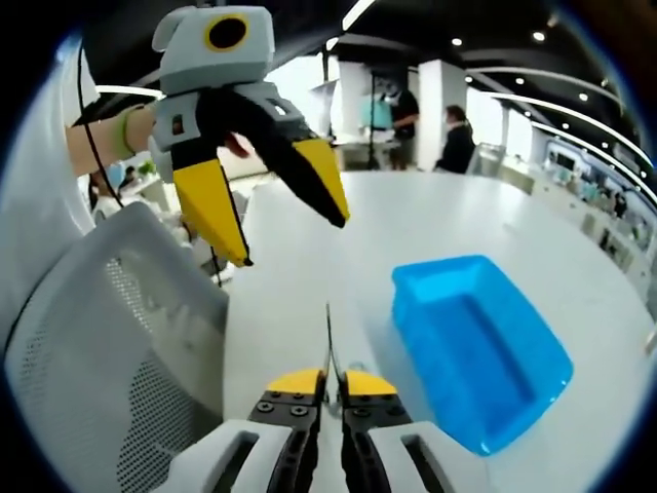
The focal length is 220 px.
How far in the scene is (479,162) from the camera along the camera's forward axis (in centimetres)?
125.8

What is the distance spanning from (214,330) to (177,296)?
0.055m

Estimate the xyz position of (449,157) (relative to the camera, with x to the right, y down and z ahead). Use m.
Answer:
(0.936, -0.843, 1.411)

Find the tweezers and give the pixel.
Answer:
(329, 333)

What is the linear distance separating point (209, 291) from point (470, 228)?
45.4cm

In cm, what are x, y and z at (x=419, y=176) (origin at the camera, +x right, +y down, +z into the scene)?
(31.3, -31.2, 69.2)

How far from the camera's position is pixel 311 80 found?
9.247 ft

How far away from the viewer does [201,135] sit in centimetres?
7.8

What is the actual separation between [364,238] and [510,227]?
0.380 metres

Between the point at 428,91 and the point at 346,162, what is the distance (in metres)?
2.277

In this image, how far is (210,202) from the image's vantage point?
2.78 inches

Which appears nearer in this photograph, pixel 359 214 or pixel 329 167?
pixel 329 167

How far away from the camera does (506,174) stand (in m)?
2.092

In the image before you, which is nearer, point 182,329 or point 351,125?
point 182,329

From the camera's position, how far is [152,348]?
14.3 centimetres

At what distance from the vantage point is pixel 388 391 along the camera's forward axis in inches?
3.11

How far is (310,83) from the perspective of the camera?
2.854 meters
